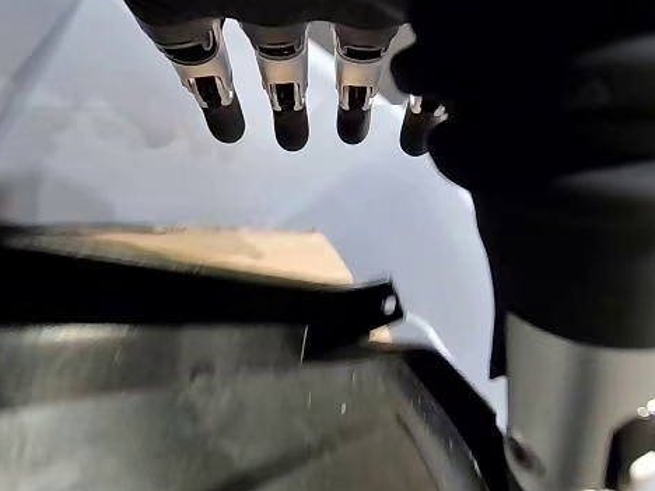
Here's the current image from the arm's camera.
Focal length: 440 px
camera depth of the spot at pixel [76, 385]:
14 cm
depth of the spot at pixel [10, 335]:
14 cm
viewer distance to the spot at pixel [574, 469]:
8 cm
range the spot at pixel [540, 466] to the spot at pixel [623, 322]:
3 cm
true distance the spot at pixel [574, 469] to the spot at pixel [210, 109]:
14 cm
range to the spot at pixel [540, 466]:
8 cm
